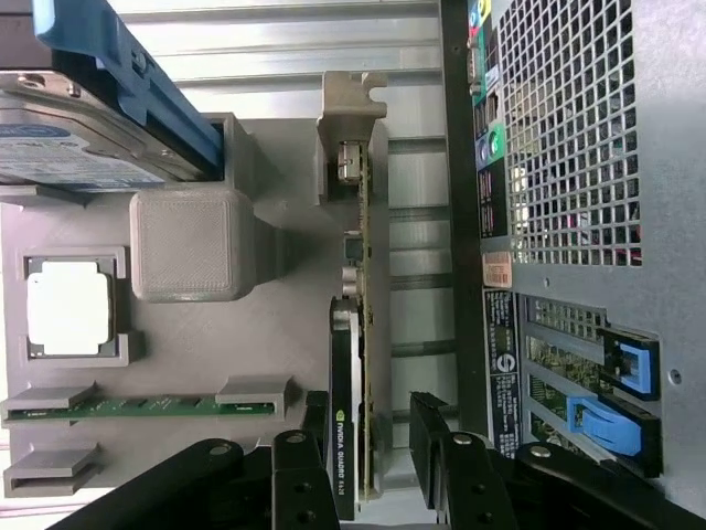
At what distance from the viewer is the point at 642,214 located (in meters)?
0.113

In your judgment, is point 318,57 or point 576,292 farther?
point 318,57

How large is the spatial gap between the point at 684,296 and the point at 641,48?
64 mm

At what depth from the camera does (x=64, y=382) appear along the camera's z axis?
24.4 cm

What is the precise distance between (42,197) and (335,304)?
0.158 m

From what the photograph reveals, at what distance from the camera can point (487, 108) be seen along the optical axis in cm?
21.9

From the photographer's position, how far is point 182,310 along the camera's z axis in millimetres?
247

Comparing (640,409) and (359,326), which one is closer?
(640,409)

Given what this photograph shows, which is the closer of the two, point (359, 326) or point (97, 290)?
point (359, 326)

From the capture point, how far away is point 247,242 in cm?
11.6

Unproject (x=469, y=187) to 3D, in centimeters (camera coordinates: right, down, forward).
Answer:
(6.5, -4.6, 24.0)

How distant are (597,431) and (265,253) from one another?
5.70 inches

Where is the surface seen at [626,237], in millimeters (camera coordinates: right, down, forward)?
(77, -9, 120)

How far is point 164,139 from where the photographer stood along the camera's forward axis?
15.0 cm

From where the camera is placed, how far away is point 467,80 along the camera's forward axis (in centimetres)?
23.7

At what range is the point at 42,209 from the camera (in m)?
0.242

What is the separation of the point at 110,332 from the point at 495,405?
21.6 cm
